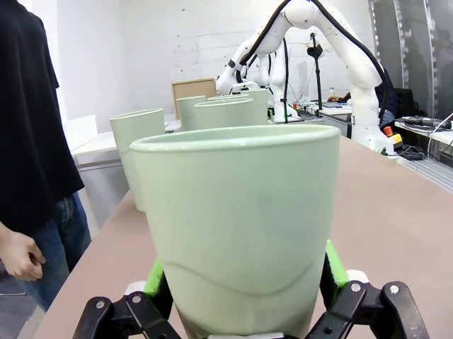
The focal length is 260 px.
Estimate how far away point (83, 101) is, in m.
1.899
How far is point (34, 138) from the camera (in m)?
0.469
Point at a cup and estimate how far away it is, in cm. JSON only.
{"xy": [239, 227], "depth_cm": 6.9}
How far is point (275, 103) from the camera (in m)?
2.125
